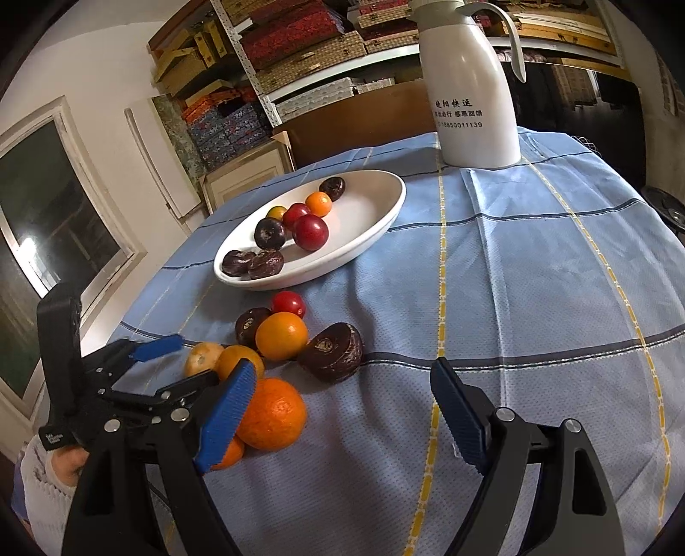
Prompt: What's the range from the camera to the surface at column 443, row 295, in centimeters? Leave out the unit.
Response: 19.4

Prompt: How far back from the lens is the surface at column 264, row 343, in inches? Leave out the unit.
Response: 7.5

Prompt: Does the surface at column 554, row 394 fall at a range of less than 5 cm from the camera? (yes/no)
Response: no

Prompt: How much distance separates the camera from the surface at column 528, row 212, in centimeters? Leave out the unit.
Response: 22.5

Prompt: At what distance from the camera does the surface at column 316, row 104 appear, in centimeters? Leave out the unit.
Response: 104.1

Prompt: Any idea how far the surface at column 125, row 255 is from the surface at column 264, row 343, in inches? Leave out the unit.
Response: 57.8

